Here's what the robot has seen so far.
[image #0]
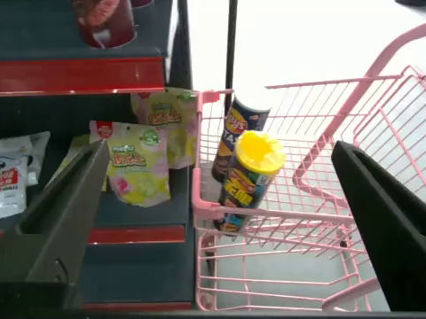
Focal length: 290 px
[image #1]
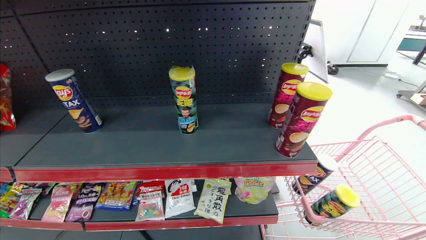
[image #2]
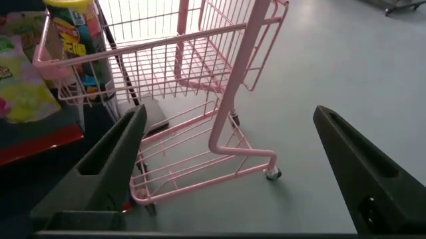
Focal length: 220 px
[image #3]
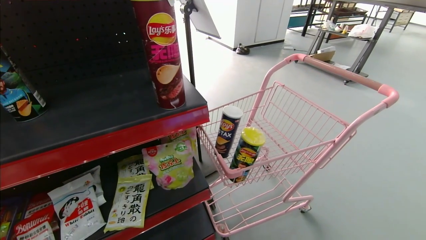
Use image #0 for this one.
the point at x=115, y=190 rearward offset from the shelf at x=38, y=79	32.3 centimeters
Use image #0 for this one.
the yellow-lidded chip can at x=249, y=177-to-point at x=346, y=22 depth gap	225.1 centimeters
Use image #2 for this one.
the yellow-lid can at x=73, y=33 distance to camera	35.1 centimeters
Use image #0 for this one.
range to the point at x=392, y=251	8.5 centimeters
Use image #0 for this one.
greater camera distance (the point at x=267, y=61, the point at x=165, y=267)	the point at x=267, y=61
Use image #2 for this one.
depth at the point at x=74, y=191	6.9 centimeters
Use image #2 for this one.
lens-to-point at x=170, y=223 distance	92.6 centimeters
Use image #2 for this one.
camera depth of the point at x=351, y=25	203.3 centimeters
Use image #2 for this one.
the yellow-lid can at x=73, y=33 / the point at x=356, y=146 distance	41.6 centimeters
